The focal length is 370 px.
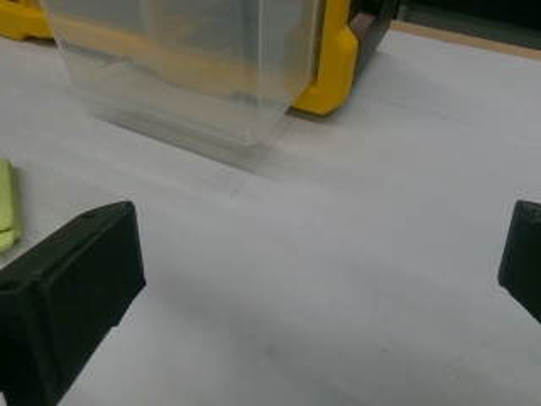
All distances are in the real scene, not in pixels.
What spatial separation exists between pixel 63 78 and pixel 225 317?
222 mm

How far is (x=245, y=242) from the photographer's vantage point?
6.48 inches

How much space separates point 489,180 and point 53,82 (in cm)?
28.8

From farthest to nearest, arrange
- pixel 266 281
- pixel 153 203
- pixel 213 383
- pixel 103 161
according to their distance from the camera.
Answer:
1. pixel 103 161
2. pixel 153 203
3. pixel 266 281
4. pixel 213 383

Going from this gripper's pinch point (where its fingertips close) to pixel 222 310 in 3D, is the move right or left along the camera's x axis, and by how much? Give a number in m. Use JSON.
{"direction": "left", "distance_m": 0.033}

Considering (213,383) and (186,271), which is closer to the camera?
(213,383)

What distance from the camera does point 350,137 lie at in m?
0.23

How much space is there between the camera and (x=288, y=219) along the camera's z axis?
0.577ft

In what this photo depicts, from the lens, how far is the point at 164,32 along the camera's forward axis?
14.9 centimetres

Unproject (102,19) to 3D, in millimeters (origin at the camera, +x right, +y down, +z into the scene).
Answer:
(-71, -78, 159)

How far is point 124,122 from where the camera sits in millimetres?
229

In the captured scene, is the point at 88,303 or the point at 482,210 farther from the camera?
the point at 482,210

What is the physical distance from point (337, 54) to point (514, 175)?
123 mm

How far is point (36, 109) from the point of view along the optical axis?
0.772 ft

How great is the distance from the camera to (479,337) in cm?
13.5

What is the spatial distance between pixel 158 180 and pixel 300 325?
4.15 inches

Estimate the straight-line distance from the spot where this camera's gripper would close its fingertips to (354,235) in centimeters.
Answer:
6.3

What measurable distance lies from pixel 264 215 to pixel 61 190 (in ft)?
0.33

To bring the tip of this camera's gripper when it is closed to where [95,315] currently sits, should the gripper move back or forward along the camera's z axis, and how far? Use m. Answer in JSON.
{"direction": "back", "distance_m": 0.040}

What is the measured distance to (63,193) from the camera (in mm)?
183

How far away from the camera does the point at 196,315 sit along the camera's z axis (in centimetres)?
14.0

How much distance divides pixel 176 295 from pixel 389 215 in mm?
105

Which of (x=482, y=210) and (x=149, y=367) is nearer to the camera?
(x=149, y=367)

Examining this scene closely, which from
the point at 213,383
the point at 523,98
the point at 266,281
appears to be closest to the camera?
the point at 213,383

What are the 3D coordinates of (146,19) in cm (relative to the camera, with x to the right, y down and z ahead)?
(-4.9, -7.3, 14.8)

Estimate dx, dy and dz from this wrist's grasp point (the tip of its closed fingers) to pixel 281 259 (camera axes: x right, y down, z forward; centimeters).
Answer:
(-1.0, 1.8, 4.7)

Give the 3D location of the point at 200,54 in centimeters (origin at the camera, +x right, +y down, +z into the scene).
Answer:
(-2.8, -6.0, 15.0)
